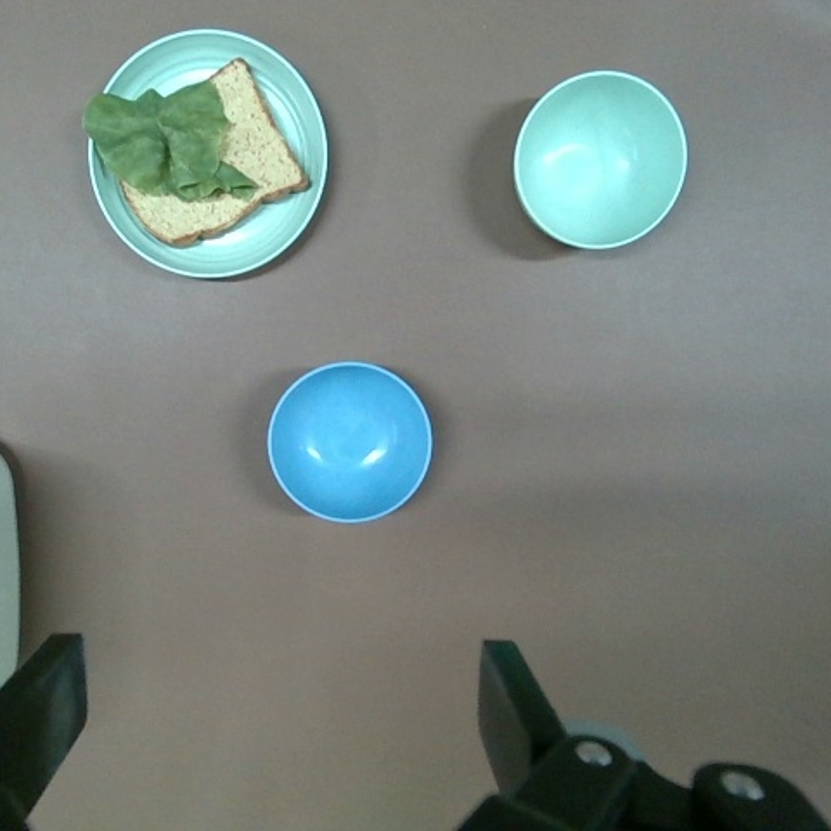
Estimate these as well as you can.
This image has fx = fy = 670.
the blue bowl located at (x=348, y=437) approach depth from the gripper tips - 43.5 centimetres
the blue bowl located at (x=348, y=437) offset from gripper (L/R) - 3.0 centimetres right
